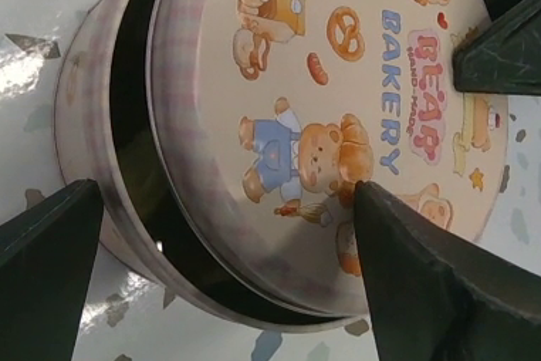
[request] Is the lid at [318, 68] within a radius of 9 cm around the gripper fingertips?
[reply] yes
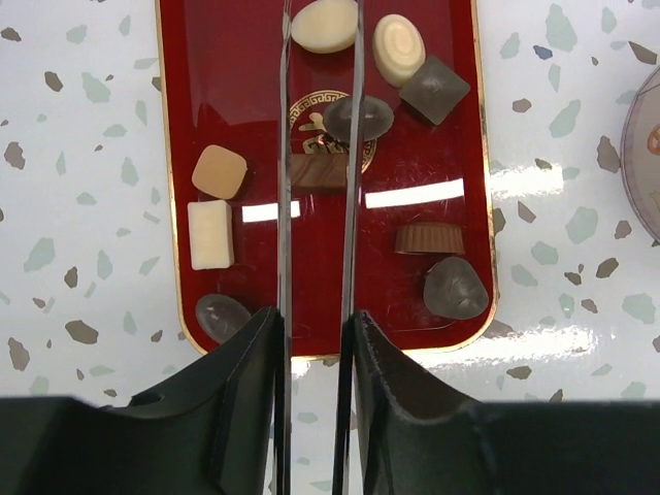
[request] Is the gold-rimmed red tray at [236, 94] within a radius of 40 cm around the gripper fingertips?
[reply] yes
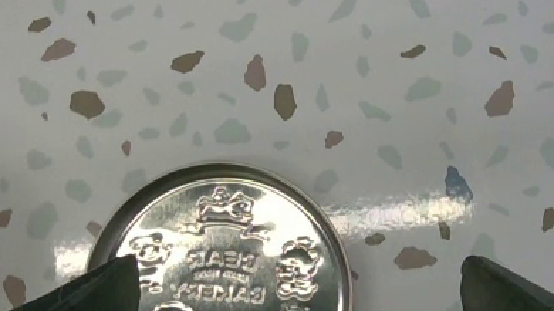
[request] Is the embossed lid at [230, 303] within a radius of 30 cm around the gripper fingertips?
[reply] yes
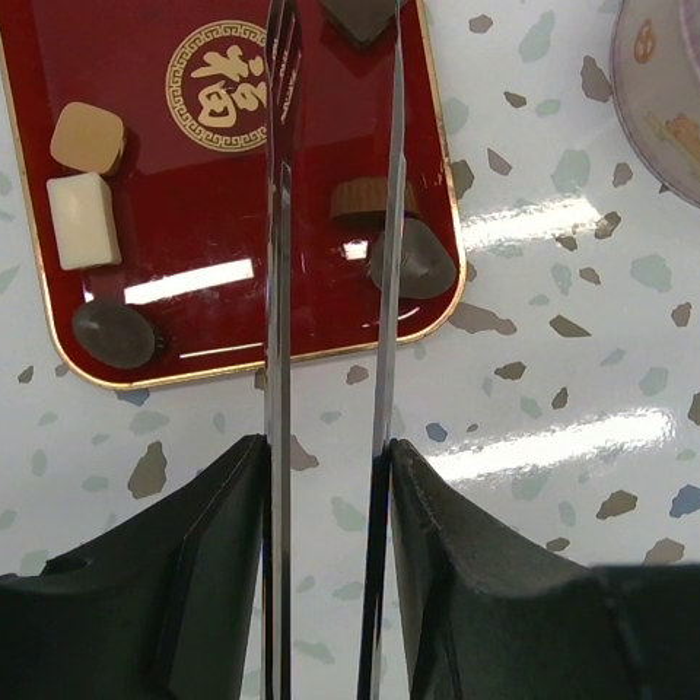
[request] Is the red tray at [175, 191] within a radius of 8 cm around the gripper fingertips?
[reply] no
